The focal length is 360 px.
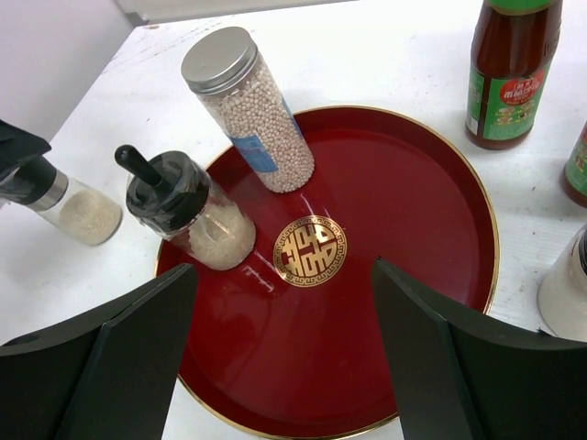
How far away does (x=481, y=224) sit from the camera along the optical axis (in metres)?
0.274

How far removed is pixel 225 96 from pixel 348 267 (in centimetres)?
16.7

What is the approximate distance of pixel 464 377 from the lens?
0.223ft

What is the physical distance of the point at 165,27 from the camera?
2.125ft

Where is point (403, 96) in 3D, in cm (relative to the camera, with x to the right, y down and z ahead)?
(11.4, -13.3, 37.8)

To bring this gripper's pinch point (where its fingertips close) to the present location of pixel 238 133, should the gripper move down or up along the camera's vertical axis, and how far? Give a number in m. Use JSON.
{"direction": "up", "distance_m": 0.092}

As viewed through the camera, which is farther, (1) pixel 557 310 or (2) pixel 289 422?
(2) pixel 289 422

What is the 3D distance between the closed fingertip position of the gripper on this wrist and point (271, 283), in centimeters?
17.9

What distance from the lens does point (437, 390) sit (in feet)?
0.268

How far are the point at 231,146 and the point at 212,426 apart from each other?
0.884 ft

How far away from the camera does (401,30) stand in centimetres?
42.7

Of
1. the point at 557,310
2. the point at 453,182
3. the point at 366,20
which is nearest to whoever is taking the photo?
the point at 557,310

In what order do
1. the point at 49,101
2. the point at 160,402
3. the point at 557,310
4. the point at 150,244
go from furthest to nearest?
the point at 49,101 → the point at 150,244 → the point at 557,310 → the point at 160,402

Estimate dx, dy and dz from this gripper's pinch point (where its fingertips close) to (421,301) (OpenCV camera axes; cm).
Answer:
(3.9, 0.2, -5.3)

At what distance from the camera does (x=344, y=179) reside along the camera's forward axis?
351mm

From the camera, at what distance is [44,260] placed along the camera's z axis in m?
0.458

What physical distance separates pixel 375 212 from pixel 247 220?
0.393 feet

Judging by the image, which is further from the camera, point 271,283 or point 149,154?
point 149,154

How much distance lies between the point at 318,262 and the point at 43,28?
0.665m

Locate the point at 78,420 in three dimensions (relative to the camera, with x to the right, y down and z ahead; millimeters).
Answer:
(-42, 39, 70)

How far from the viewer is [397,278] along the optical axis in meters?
0.118

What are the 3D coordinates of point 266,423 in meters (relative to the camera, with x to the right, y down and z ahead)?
(-0.021, 0.145, 0.261)

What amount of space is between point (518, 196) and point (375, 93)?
185 millimetres

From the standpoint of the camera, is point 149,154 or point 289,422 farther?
point 149,154

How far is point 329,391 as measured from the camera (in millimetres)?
265

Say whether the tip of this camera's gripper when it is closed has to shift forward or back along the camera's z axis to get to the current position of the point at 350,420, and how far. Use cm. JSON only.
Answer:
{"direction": "forward", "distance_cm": 9.6}

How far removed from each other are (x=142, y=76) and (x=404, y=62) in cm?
42.4
